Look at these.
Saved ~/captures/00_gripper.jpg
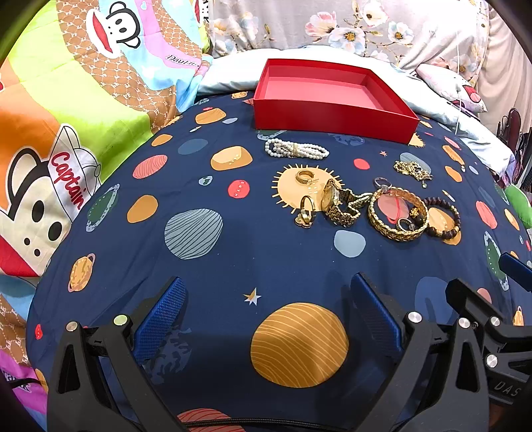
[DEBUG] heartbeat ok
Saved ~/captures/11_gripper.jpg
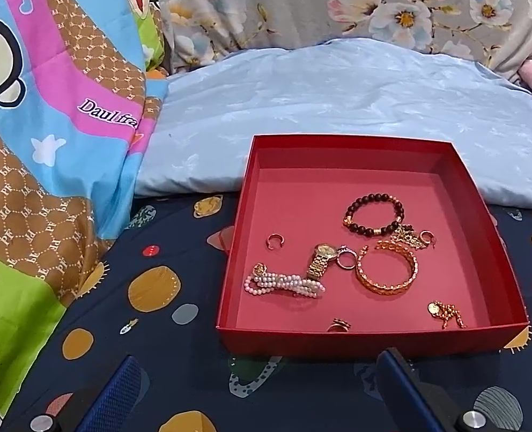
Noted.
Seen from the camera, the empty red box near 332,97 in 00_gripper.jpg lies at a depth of 32.5 centimeters.
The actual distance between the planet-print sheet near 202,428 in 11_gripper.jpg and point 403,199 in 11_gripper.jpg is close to 30.5 centimeters.
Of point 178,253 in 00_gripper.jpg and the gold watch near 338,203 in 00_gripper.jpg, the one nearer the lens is point 178,253 in 00_gripper.jpg.
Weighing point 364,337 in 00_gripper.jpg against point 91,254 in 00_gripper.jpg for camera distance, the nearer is point 364,337 in 00_gripper.jpg.
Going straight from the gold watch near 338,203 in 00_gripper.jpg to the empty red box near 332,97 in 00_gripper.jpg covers 27.6 centimeters.
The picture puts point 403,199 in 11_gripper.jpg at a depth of 35.2 centimeters.
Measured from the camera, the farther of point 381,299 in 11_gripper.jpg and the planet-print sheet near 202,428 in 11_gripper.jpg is point 381,299 in 11_gripper.jpg.
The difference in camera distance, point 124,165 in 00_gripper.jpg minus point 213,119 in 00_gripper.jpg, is -7.0 centimeters.
